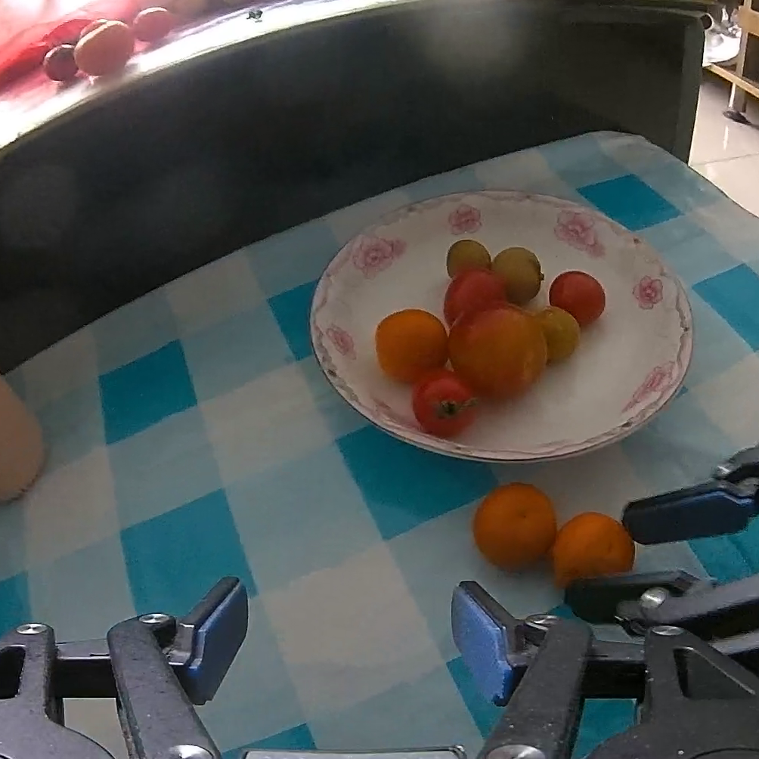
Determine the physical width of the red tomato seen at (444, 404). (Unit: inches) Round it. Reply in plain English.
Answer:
Side to side, the width of the red tomato seen at (444, 404) is about 1 in.
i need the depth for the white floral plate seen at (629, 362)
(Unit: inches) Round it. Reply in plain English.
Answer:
Measured from the camera, the white floral plate seen at (629, 362) is 10 in away.
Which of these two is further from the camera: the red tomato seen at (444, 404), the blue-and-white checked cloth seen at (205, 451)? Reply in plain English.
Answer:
In terms of distance to the camera, between the red tomato seen at (444, 404) and the blue-and-white checked cloth seen at (205, 451) the larger belongs to the blue-and-white checked cloth.
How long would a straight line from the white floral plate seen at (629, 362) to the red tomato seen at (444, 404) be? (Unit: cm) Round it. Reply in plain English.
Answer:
From the white floral plate seen at (629, 362) to the red tomato seen at (444, 404) it is 10 cm.
